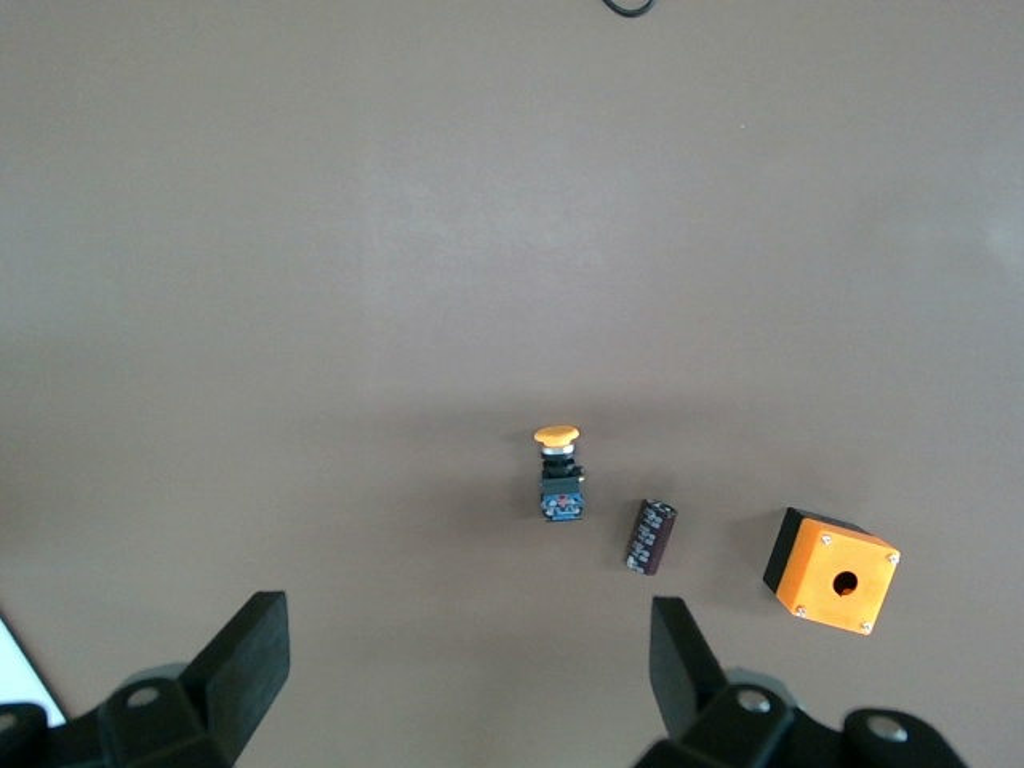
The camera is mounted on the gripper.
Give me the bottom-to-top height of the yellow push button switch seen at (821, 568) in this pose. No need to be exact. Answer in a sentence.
In this pose, the height of the yellow push button switch seen at (821, 568) is 6 cm.
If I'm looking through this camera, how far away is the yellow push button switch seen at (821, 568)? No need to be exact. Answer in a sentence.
The z-distance from the camera to the yellow push button switch seen at (821, 568) is 51 cm.
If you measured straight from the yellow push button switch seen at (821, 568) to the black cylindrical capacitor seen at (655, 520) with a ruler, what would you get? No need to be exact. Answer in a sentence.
The yellow push button switch seen at (821, 568) and the black cylindrical capacitor seen at (655, 520) sit about 14 cm from each other.
